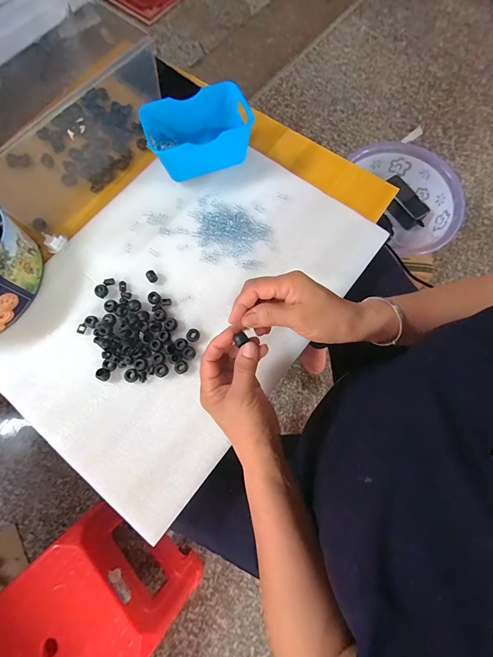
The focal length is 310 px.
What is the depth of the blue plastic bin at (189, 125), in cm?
45.8
